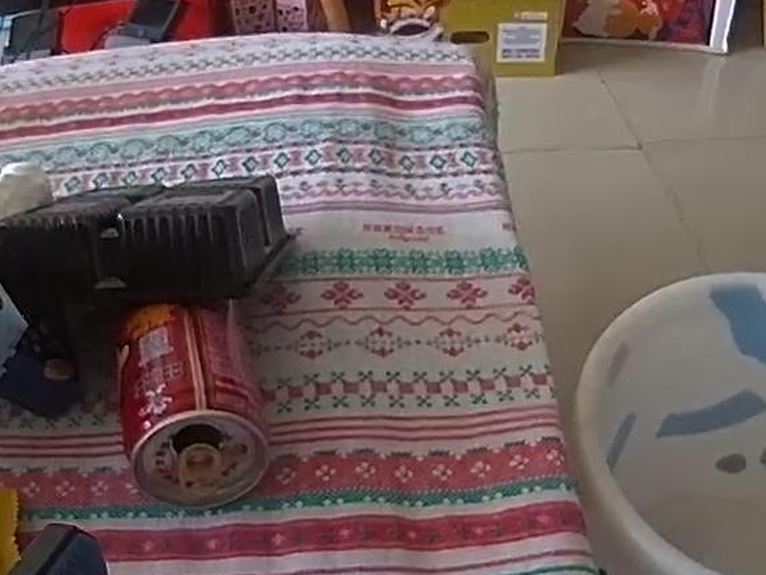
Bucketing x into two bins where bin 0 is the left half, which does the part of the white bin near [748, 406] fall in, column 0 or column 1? column 1
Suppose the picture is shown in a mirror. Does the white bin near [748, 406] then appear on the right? no
